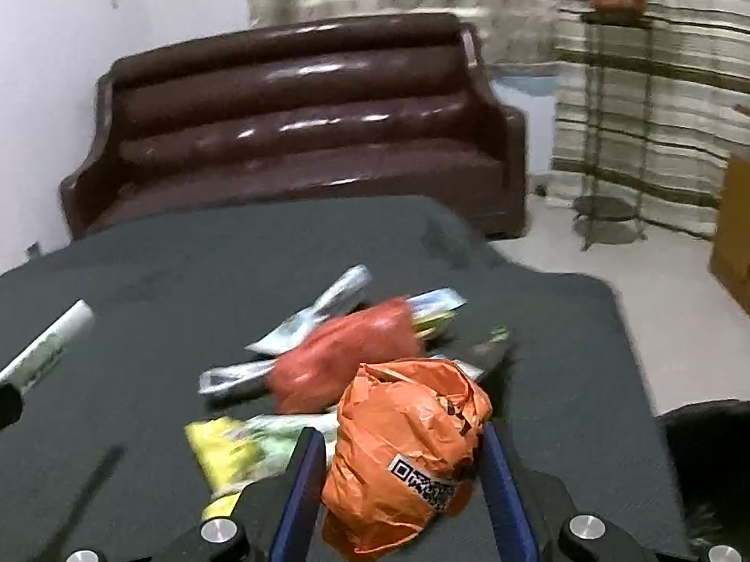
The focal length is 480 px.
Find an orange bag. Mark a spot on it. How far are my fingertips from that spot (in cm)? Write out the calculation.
Where the fingertips would meet: at (405, 453), depth ≈ 12.9 cm
Orange bag: at (409, 417), depth ≈ 11.1 cm
Forward = object depth − fingertip depth = 11.1 − 12.9 = -1.8 cm
Right of the fingertips ≈ 0.1 cm
Down from the fingertips ≈ -1.4 cm
Total distance = √(forward² + right² + down²) = √((-1.8)² + 0.1² + (-1.4)²) = 2.3 cm
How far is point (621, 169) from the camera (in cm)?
186.0
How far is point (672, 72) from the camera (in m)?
1.56
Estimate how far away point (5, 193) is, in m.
1.32
